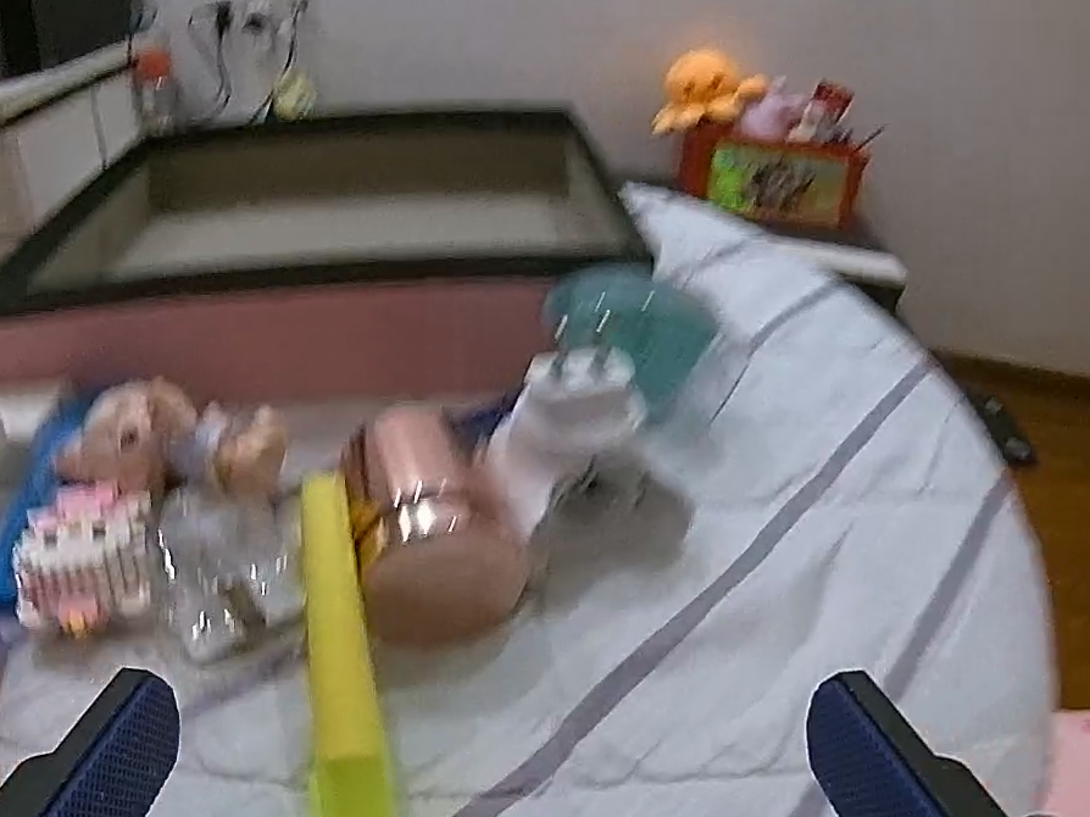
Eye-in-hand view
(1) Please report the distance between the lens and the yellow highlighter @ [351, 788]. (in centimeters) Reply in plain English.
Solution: Relative to the camera, the yellow highlighter @ [351, 788] sits at a depth of 15 centimeters.
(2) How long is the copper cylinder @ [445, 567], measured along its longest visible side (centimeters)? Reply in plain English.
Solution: The longest side of the copper cylinder @ [445, 567] is approximately 7 centimeters.
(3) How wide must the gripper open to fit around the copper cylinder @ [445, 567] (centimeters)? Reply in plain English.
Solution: The span of the copper cylinder @ [445, 567] from edge to edge is 4 centimeters.
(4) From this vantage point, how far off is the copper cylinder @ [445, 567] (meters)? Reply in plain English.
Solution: The camera is separated from the copper cylinder @ [445, 567] by 0.19 meters.
